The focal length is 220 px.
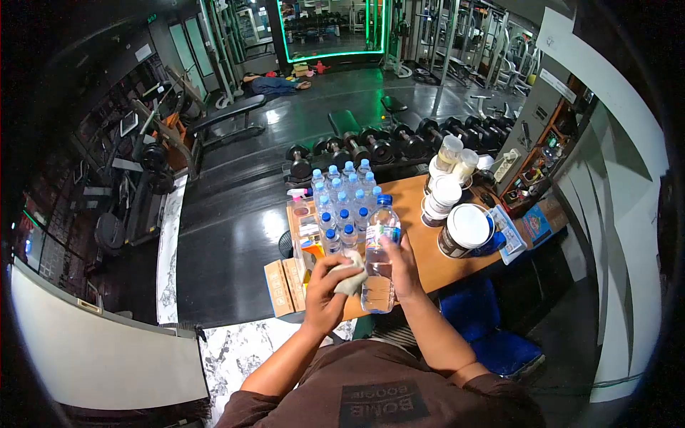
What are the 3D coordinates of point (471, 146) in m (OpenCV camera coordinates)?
(0.820, -0.492, 1.133)

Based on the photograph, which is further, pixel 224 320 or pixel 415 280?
pixel 224 320

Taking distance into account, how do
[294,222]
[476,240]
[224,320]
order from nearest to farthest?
[476,240] → [294,222] → [224,320]

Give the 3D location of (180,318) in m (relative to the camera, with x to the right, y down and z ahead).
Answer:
(-1.446, 0.845, 1.462)

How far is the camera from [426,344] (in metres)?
0.368

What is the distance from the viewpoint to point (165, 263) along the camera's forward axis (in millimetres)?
1719

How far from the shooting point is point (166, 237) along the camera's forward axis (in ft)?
6.214

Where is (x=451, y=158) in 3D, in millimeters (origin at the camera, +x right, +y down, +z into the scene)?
(492, -295, 852)

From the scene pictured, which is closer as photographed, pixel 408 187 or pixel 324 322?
pixel 324 322

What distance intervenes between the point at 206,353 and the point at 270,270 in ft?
3.334

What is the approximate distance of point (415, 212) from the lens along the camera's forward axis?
1.035m

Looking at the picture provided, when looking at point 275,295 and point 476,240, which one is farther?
point 275,295

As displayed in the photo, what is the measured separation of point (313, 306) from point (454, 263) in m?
0.757

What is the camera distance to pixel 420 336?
0.372 m

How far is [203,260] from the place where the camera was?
1.780 metres

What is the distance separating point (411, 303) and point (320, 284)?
0.169 m

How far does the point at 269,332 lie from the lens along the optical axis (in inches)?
57.49

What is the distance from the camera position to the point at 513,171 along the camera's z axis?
0.889 metres

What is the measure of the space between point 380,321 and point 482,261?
86.2 cm

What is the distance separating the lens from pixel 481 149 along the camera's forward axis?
1.202 metres

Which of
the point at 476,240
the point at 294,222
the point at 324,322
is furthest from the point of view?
the point at 294,222

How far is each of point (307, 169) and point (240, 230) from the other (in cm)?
122.3

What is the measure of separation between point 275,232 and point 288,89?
250.3 cm
